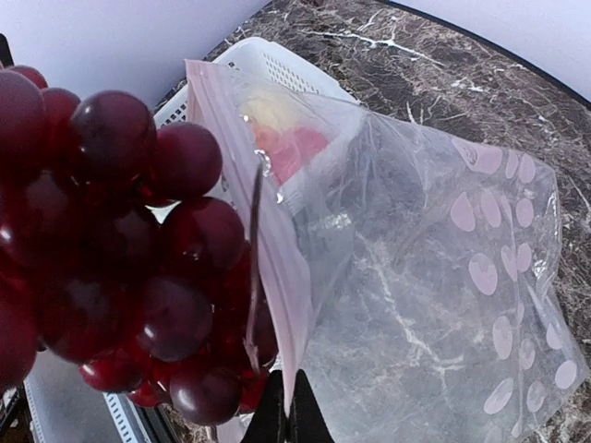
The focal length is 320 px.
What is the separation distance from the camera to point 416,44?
1.323 ft

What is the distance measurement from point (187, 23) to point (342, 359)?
70.0 cm

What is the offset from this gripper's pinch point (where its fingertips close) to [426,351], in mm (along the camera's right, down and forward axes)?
(138, 77, 183)

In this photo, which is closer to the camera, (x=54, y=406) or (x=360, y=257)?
(x=360, y=257)

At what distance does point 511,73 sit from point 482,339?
0.344 meters

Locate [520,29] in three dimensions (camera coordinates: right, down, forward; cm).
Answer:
(32.3, -26.6, 29.7)

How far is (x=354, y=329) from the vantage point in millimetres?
312

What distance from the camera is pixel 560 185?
10.28 inches

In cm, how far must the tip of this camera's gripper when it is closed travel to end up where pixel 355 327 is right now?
23.7

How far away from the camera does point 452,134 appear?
33.8 cm

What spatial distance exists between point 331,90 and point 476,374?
0.319 m

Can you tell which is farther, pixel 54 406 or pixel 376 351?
pixel 54 406

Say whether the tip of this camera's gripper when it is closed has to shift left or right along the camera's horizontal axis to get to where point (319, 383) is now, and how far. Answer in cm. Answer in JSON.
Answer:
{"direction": "right", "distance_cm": 3.4}

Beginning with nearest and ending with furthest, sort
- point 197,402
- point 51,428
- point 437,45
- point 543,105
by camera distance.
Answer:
1. point 197,402
2. point 543,105
3. point 437,45
4. point 51,428

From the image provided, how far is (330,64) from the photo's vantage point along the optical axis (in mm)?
457

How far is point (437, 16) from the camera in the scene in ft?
1.362

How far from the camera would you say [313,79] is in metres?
0.318

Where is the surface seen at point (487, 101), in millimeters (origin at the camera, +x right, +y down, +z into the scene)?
(257, -155, 330)

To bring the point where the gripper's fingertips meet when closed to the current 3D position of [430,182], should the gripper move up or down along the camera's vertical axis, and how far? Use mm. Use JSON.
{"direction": "up", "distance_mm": 93}

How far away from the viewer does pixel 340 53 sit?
457mm

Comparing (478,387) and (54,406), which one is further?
(54,406)

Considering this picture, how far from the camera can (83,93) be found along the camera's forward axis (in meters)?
0.544

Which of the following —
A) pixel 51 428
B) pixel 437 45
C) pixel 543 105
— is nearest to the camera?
pixel 543 105

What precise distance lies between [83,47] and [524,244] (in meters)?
0.792

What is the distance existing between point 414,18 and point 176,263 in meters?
0.544

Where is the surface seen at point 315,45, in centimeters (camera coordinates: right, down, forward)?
(4.9, -30.4, 48.8)

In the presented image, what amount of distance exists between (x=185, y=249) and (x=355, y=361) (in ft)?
0.917
